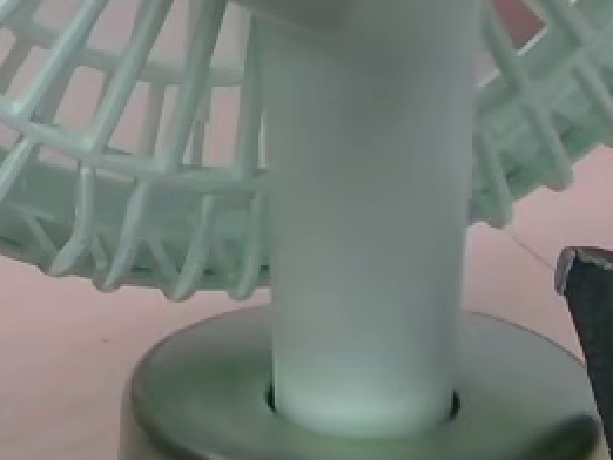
How far away from the viewer does the stem at <369, 177> sit?

It's about 9.1 centimeters away.

camera distance: point <367, 90> less than point <179, 374>?

Yes.

What depth does the camera see point <398, 355> at?

Maybe 9.9 centimeters.

What's the straight distance from the stem at <369, 177> over to point <367, 90>?

1.1 centimeters or so.

